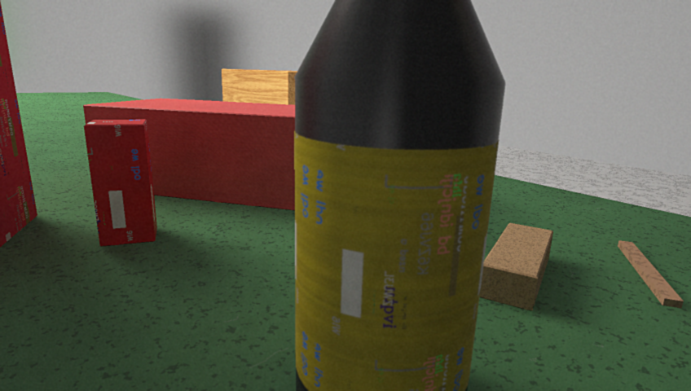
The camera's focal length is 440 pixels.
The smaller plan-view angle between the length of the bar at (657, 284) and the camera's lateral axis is 73°.
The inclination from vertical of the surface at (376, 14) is 28°.
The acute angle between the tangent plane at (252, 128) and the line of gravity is 0°.
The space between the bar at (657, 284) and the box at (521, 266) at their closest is 49 millimeters.
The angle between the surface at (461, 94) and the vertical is 0°.
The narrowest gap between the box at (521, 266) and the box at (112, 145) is 202 millimeters.
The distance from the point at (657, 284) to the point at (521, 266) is 84 millimeters.
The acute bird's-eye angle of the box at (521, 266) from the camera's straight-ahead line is 29°.
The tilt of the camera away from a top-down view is 74°.
